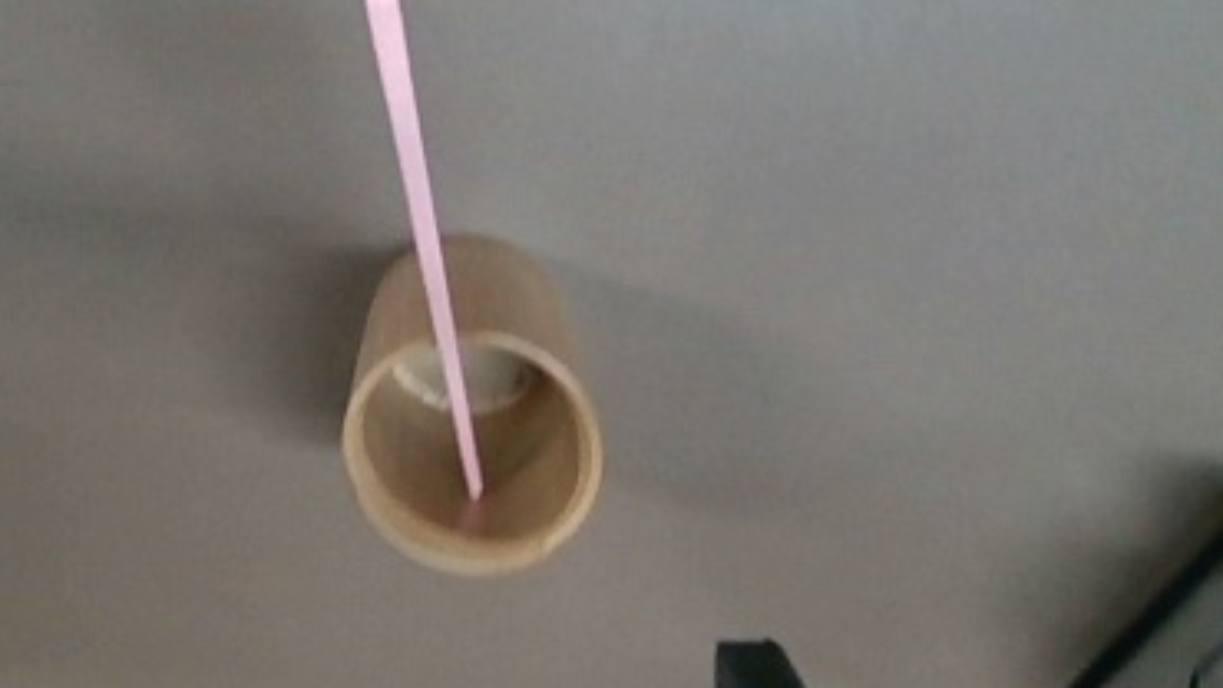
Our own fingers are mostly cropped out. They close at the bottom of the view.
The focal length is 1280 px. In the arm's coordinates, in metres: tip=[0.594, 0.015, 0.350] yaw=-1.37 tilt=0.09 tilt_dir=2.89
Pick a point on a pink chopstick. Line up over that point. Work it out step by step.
Pink chopstick: at (431, 259)
Spot straight below the gripper: (426, 174)
Error right in the image ≈ 0.005 m
Error up in the image ≈ -0.003 m
Image right, in the arm's axes = (cos(yaw), sin(yaw)) = (cos(-1.37), sin(-1.37)) = (0.199, -0.980)
Image up, in the arm's axes = (-sin(yaw), cos(yaw)) = (0.980, 0.199)
Move = error right × image right + error up × image up = 0.005 × (0.199, -0.980) + (-0.003) × (0.980, 0.199) = (-0.002, -0.005) m
Goal = tip + move = (0.594, 0.015) + (-0.002, -0.005) = (0.592, 0.010) m
Distance to move = √((-0.002)² + (-0.005)²) = 0.005 m
Lined up already (within 0.02 m)? 0.005 < 0.02, so yes
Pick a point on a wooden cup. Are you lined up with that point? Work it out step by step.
Wooden cup: at (533, 421)
Spot straight below the gripper: (426, 174)
Error right in the image ≈ 0.040 m
Error up in the image ≈ -0.086 m
Image right, in the arm's axes = (cos(yaw), sin(yaw)) = (cos(-1.37), sin(-1.37)) = (0.199, -0.980)
Image up, in the arm's axes = (-sin(yaw), cos(yaw)) = (0.980, 0.199)
Move = error right × image right + error up × image up = 0.040 × (0.199, -0.980) + (-0.086) × (0.980, 0.199) = (-0.076, -0.056) m
Goal = tip + move = (0.594, 0.015) + (-0.076, -0.056) = (0.518, -0.041) m
Distance to move = √((-0.076)² + (-0.056)²) = 0.094 m
Lined up (within 0.02 m)? 0.094 ≥ 0.02, so no
